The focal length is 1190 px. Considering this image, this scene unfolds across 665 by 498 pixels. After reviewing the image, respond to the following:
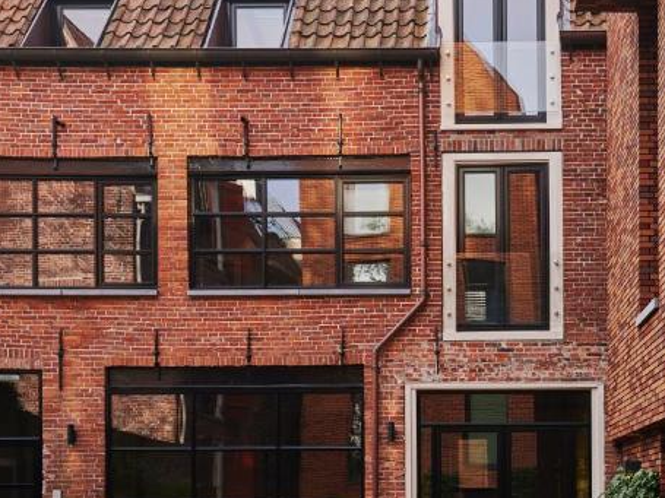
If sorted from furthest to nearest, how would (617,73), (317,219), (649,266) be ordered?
(317,219), (617,73), (649,266)

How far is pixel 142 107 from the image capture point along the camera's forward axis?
613 inches

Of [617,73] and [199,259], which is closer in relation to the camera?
[617,73]

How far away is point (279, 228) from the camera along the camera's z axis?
50.7ft

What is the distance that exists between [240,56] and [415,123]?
2.39 metres

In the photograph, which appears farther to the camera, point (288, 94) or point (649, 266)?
point (288, 94)

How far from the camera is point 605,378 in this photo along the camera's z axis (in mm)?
14679

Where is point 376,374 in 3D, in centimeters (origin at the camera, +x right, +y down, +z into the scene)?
(56, 159, 1501)

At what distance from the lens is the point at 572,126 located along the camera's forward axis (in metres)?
15.1

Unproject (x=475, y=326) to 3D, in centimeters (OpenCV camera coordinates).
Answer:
(183, 99, 1511)

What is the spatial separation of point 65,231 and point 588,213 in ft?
21.9

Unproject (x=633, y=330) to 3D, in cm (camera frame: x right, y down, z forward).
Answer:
(293, 79, 1138)

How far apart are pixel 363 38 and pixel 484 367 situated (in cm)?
451

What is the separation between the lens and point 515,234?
49.8ft

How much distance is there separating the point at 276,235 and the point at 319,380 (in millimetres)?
1937

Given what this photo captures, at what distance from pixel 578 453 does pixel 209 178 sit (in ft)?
19.3

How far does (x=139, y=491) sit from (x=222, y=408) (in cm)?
148

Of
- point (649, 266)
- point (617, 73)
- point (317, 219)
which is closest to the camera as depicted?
point (649, 266)

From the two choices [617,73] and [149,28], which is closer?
[617,73]

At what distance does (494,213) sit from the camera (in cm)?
1521

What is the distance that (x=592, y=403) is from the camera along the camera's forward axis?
48.4 ft

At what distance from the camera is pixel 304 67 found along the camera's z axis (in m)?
15.5

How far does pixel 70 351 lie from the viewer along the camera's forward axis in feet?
50.4
